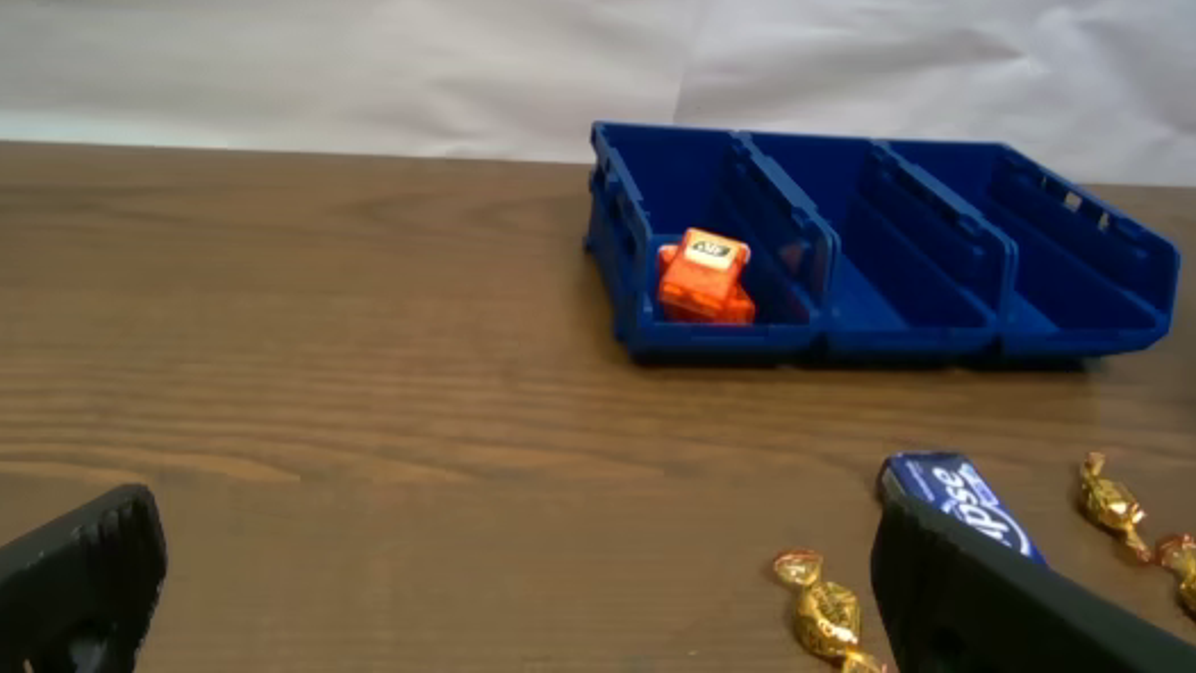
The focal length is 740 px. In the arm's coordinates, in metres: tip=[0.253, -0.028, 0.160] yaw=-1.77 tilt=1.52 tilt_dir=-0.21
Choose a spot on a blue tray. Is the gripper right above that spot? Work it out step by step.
Blue tray: at (935, 253)
Spot straight below the gripper: below the image
Offset right in the image ≈ 0.247 m
Offset up in the image ≈ 0.326 m
Image right, in the arm's axes = (cos(yaw), sin(yaw)) = (cos(-1.77), sin(-1.77)) = (-0.198, -0.980)
Image up, in the arm's axes = (-sin(yaw), cos(yaw)) = (0.980, -0.198)
Move = offset right × image right + offset up × image up = 0.247 × (-0.198, -0.980) + 0.326 × (0.980, -0.198) = (0.271, -0.307) m
New position = tip + move = (0.253, -0.028) + (0.271, -0.307) = (0.524, -0.335) m
Distance to move = √(0.271² + (-0.307)²) = 0.409 m
Lined up (within 0.02 m)? 0.409 ≥ 0.02, so no
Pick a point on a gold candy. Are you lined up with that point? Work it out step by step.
Gold candy: at (828, 612)
Spot straight below the gripper: below the image
Offset right in the image ≈ 0.130 m
Offset up in the image ≈ 0.111 m
Image right, in the arm's axes = (cos(yaw), sin(yaw)) = (cos(-1.77), sin(-1.77)) = (-0.198, -0.980)
Image up, in the arm's axes = (-sin(yaw), cos(yaw)) = (0.980, -0.198)
Move = offset right × image right + offset up × image up = 0.130 × (-0.198, -0.980) + 0.111 × (0.980, -0.198) = (0.083, -0.149) m
New position = tip + move = (0.253, -0.028) + (0.083, -0.149) = (0.336, -0.177) m
Distance to move = √(0.083² + (-0.149)²) = 0.171 m
Lined up (within 0.02 m)? 0.171 ≥ 0.02, so no
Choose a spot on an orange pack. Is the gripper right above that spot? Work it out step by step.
Orange pack: at (703, 296)
Spot straight below the gripper: below the image
Offset right in the image ≈ 0.103 m
Offset up in the image ≈ 0.273 m
Image right, in the arm's axes = (cos(yaw), sin(yaw)) = (cos(-1.77), sin(-1.77)) = (-0.198, -0.980)
Image up, in the arm's axes = (-sin(yaw), cos(yaw)) = (0.980, -0.198)
Move = offset right × image right + offset up × image up = 0.103 × (-0.198, -0.980) + 0.273 × (0.980, -0.198) = (0.247, -0.155) m
New position = tip + move = (0.253, -0.028) + (0.247, -0.155) = (0.500, -0.183) m
Distance to move = √(0.247² + (-0.155)²) = 0.292 m
Lined up (within 0.02 m)? 0.292 ≥ 0.02, so no
